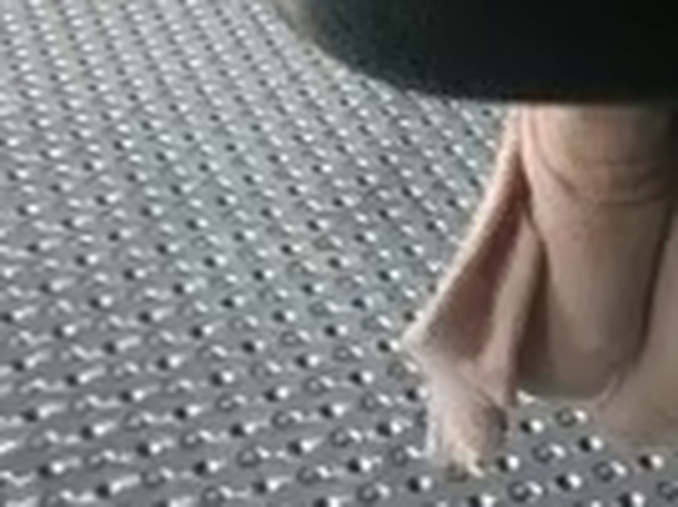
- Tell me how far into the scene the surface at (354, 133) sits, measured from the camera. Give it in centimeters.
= 65.0
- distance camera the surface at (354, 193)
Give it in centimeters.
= 60.7
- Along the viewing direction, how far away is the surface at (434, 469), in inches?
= 18.0
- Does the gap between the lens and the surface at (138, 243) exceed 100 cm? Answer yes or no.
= no
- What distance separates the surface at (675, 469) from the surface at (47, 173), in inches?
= 11.3
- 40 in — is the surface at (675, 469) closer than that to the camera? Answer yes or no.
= yes
